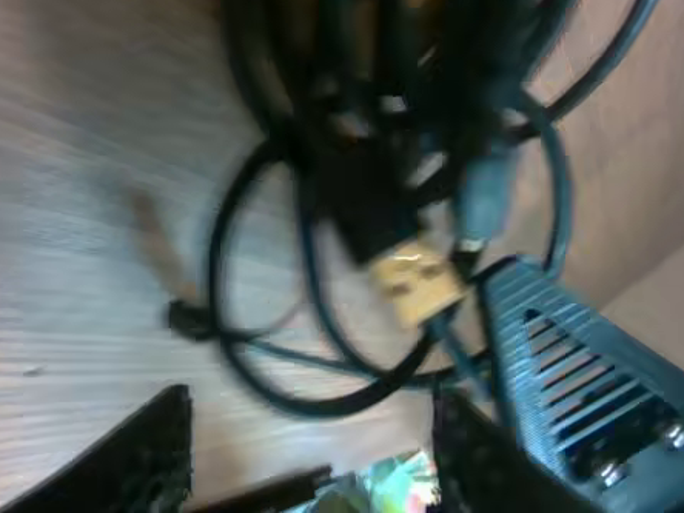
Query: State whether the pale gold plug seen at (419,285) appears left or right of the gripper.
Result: right
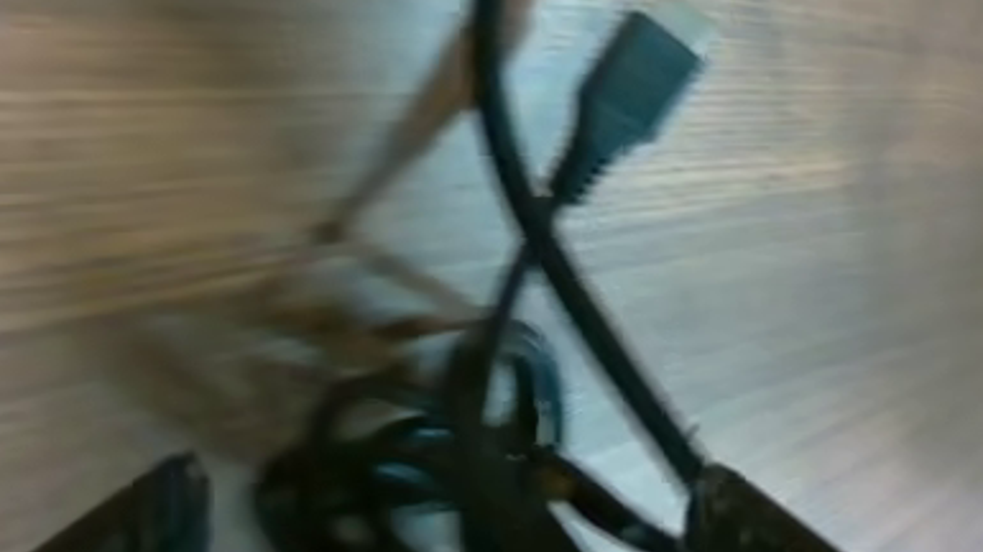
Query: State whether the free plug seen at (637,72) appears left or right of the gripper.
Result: right
